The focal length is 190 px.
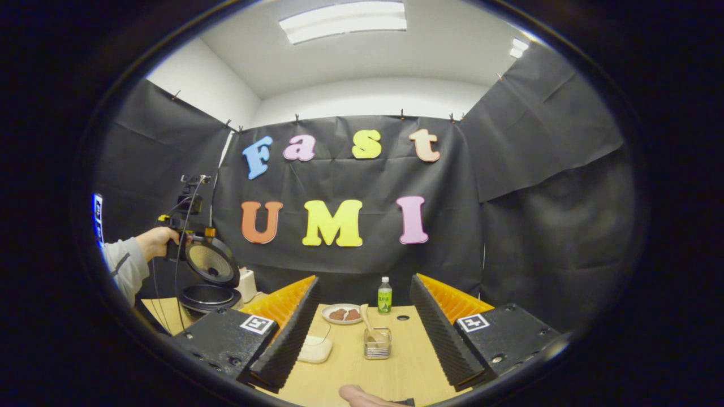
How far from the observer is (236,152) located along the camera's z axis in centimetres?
109.2

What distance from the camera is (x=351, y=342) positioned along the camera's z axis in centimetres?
43.8

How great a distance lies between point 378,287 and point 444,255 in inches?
16.81

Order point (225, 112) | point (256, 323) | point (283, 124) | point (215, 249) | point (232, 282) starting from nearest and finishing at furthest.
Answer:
1. point (256, 323)
2. point (215, 249)
3. point (232, 282)
4. point (283, 124)
5. point (225, 112)

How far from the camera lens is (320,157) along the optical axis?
1098 millimetres

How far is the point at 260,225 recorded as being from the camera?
99.8cm

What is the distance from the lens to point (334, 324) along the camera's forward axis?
22.48 inches

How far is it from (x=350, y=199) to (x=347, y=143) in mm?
421

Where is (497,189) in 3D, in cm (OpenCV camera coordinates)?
(72.7, -10.9, 77.3)

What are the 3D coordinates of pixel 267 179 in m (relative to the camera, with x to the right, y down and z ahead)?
(-0.621, -0.210, 1.072)

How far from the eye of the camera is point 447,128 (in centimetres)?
111.3

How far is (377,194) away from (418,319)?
0.776 meters

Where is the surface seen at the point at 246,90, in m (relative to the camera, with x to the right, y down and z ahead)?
(-1.495, -1.729, 1.485)

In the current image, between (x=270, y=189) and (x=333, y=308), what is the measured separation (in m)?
0.872

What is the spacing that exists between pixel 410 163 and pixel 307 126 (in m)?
0.784

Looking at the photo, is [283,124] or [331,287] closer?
[331,287]

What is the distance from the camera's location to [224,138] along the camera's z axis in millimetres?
1022

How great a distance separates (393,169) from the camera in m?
1.065

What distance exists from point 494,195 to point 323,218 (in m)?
0.981

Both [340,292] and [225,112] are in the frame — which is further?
[225,112]

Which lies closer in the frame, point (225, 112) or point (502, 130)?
point (502, 130)

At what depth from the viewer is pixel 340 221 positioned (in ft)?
3.353

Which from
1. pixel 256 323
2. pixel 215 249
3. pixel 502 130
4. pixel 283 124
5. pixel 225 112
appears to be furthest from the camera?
pixel 225 112
